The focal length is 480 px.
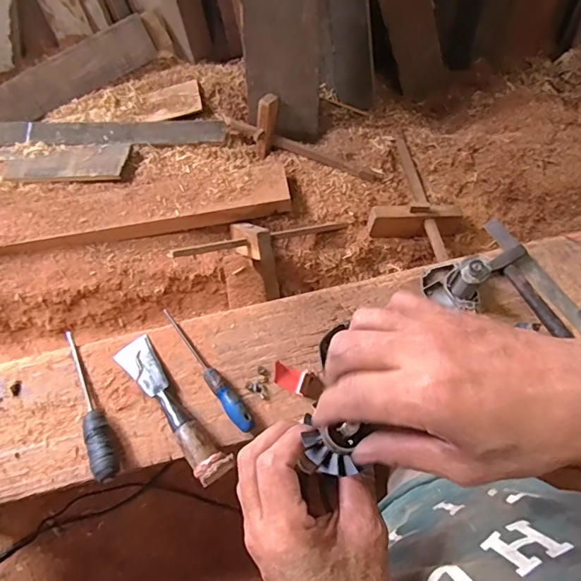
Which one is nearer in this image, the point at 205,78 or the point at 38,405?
the point at 38,405

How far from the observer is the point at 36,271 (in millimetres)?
917

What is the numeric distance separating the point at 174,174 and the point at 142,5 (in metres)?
0.41

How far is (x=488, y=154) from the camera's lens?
1.03 metres

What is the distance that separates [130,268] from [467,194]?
70.0cm

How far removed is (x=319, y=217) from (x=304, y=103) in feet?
0.84

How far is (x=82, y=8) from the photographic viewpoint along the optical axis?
3.506ft

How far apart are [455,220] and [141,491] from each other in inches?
42.00

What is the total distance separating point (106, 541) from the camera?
4.170 ft

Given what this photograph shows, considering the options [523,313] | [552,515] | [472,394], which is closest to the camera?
[472,394]

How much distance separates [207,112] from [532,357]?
0.99 metres

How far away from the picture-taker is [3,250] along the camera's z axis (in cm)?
91.3

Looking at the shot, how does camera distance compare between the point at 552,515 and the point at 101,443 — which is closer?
the point at 552,515

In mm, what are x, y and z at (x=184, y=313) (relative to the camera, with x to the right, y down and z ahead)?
(-211, 46, 959)

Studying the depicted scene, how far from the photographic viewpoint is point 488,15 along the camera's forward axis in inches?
48.79

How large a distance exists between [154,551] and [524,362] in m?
1.32

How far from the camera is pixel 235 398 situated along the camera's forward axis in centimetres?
69.0

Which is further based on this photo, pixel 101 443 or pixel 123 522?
pixel 123 522

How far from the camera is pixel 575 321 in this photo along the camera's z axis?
0.74 m

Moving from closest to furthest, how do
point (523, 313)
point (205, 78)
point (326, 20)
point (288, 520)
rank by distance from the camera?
point (288, 520) < point (523, 313) < point (326, 20) < point (205, 78)

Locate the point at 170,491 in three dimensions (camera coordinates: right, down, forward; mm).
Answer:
(-332, 560, 1341)

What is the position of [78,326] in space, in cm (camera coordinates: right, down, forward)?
(-41.4, 7.0, 94.2)

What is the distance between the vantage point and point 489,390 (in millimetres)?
233
